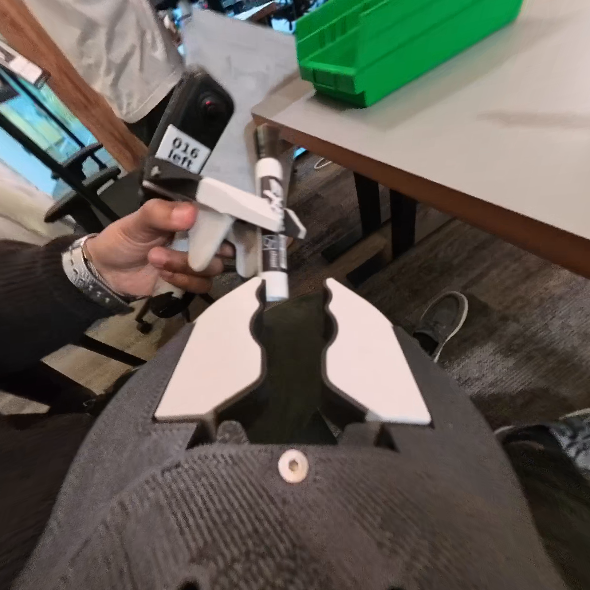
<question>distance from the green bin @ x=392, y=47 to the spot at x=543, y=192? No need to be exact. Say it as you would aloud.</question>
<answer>thirty centimetres</answer>
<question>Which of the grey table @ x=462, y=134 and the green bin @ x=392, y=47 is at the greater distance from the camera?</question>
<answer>the green bin</answer>
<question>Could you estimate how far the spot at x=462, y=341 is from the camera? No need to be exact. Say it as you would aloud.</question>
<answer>eighty centimetres</answer>
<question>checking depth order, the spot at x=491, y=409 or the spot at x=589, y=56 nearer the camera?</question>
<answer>the spot at x=589, y=56</answer>
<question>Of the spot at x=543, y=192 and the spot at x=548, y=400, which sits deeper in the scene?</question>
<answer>the spot at x=548, y=400</answer>
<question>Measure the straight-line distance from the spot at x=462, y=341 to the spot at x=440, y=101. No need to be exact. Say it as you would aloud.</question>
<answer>seventy-two centimetres</answer>
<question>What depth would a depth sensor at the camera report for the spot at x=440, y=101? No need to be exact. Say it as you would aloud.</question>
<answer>thirty-two centimetres</answer>
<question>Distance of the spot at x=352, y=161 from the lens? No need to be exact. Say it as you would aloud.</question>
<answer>thirty-four centimetres</answer>
